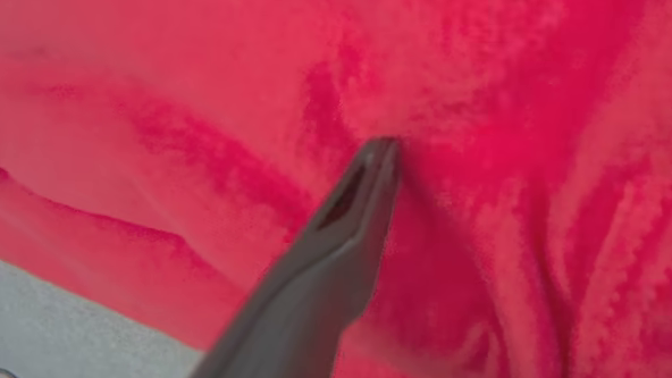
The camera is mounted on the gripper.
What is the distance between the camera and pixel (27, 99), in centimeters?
~18.3 centimeters.
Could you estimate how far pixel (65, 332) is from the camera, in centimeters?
~21.4 centimeters.
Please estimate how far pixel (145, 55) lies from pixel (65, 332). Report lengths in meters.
~0.111 meters.
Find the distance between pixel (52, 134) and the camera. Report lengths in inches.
~6.9 inches.
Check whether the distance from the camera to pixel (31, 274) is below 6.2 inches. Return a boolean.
False
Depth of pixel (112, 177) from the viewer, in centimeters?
~16.6 centimeters.
